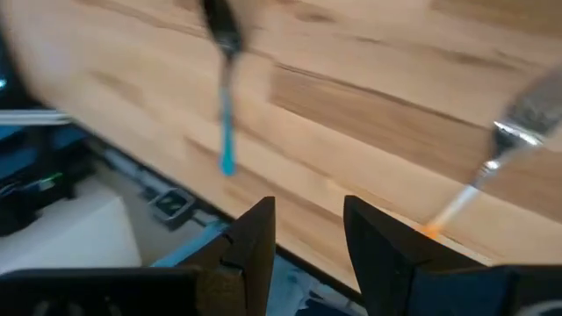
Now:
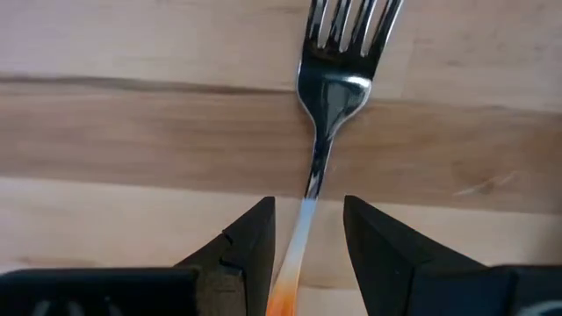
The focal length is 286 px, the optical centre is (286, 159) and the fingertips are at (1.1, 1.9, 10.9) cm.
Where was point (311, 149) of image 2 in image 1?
[484, 161]
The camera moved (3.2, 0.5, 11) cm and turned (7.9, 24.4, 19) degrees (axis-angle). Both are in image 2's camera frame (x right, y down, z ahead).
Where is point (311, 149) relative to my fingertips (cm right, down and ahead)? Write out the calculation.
Match in image 1: (484, 161)
Lens distortion: small, but the shift is too small to rely on once the turn is undone
Depth ~ 11.2 cm
Right of the camera = (x - centre x) * depth / focal length = (311 - 286) * 11.2 / 286 = 1.0 cm
Down from the camera = (y - centre y) * depth / focal length = (149 - 159) * 11.2 / 286 = -0.4 cm
From the fingertips = (right, down, depth) - fingertips = (1.0, -0.4, 11.2) - (1.1, 1.9, 10.9) = (-0.1, -2.3, 0.3) cm
Between the fingers? no
